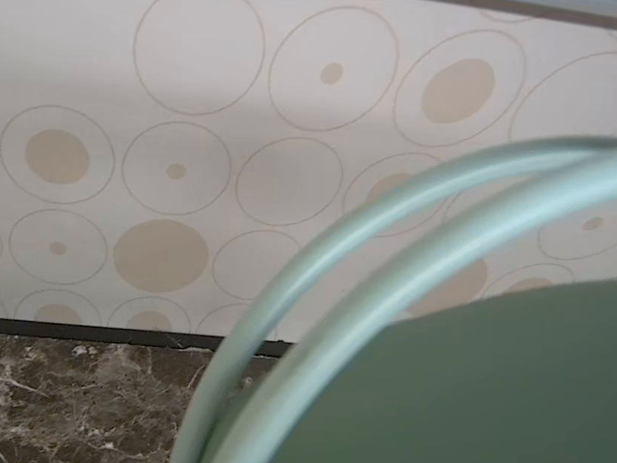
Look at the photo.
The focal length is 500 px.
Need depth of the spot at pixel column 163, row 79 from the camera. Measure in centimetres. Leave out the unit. 39.8
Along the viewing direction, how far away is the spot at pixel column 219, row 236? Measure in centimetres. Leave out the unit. 52.8
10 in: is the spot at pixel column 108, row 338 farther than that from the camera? Yep
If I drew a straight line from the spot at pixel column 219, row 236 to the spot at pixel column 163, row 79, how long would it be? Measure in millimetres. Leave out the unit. 179
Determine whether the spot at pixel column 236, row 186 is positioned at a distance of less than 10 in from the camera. Nope
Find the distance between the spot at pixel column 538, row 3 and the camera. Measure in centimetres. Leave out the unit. 39.3
